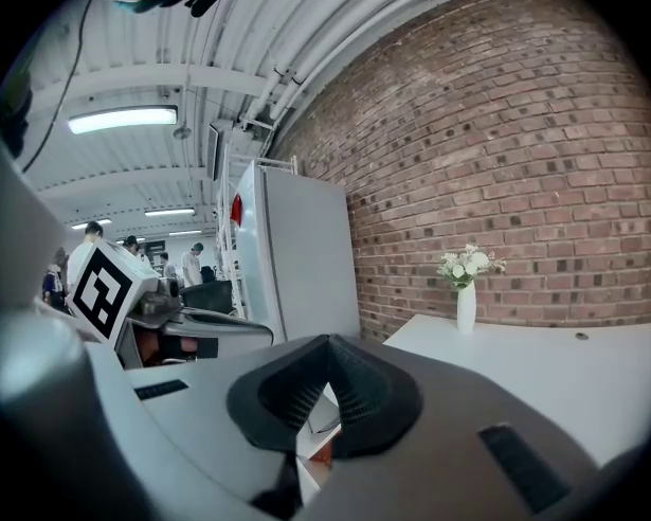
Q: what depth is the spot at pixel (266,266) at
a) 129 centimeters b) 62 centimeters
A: b
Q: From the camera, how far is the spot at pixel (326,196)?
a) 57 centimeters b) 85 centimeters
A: b
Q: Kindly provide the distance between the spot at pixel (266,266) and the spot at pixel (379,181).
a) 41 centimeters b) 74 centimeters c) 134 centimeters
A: b
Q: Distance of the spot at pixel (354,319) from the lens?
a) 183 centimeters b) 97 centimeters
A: b
